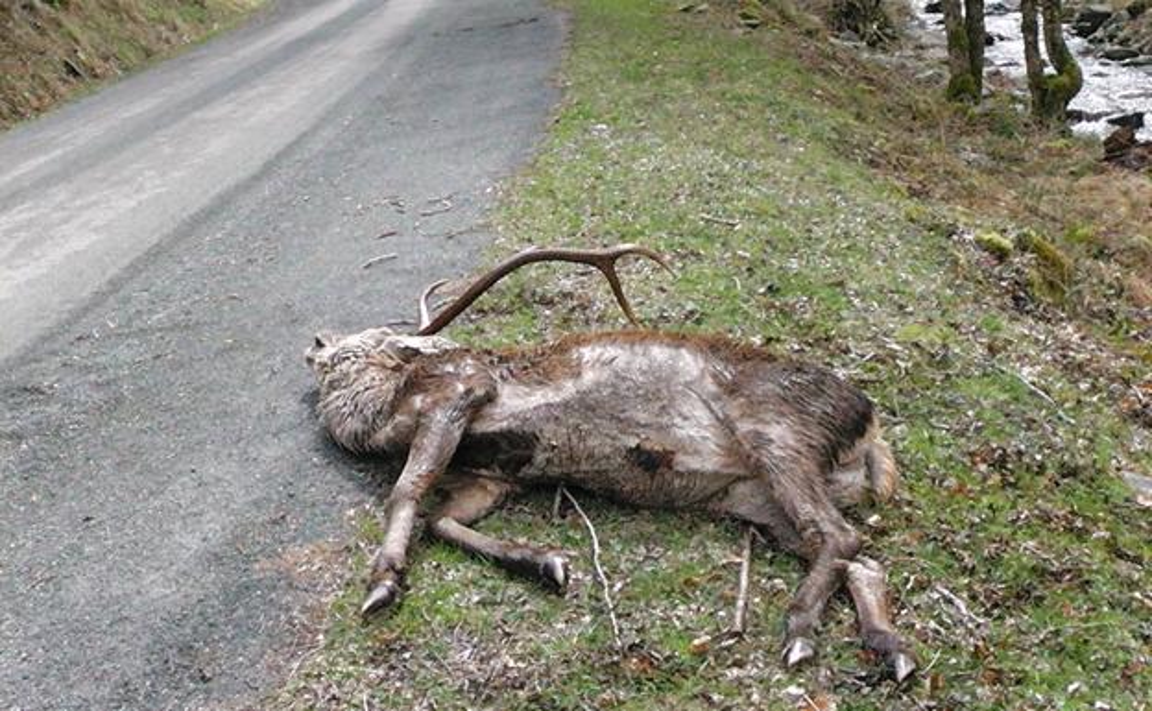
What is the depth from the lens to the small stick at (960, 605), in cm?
493.4
